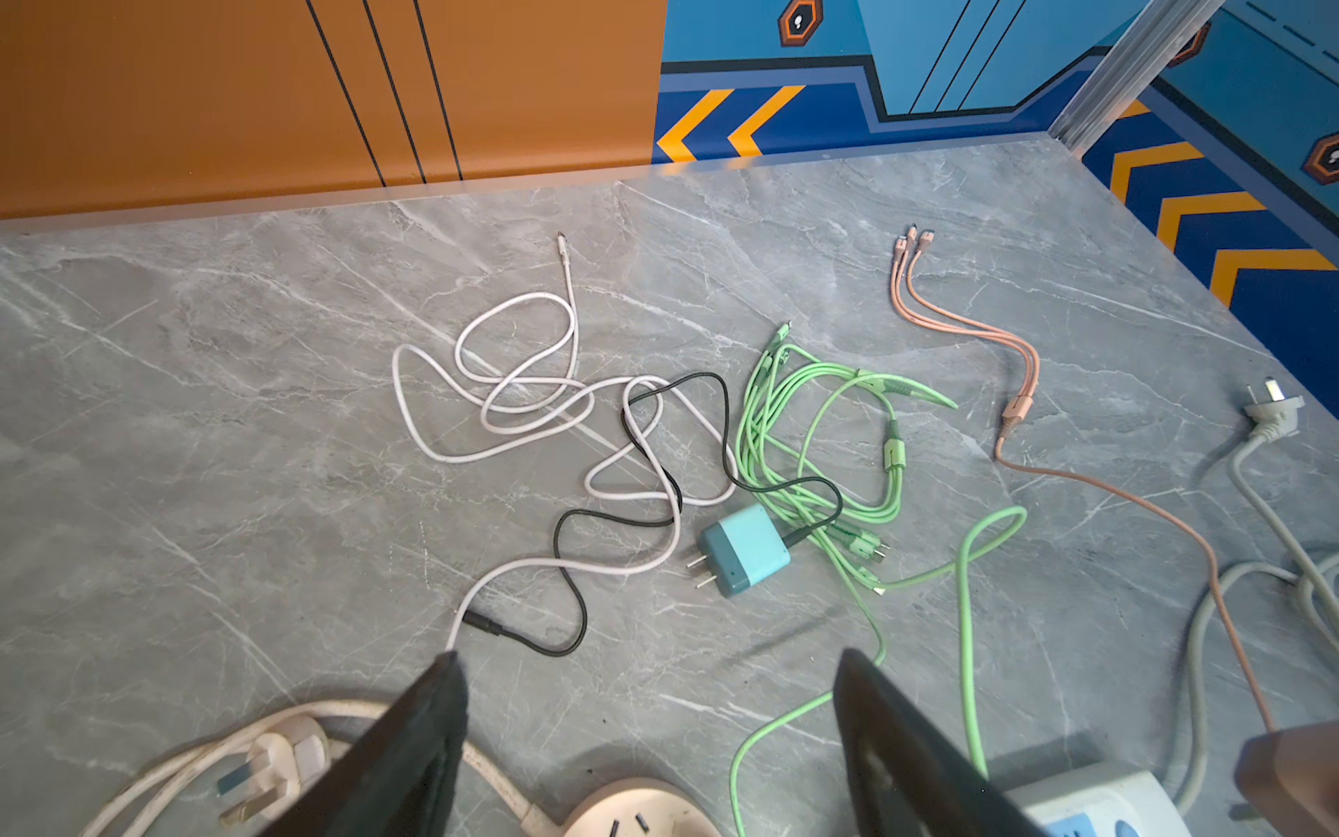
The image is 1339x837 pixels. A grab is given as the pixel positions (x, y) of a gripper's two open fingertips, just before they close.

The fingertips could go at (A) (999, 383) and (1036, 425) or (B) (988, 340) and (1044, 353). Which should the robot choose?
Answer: A

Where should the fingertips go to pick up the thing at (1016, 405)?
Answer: [[995, 364], [1043, 392]]

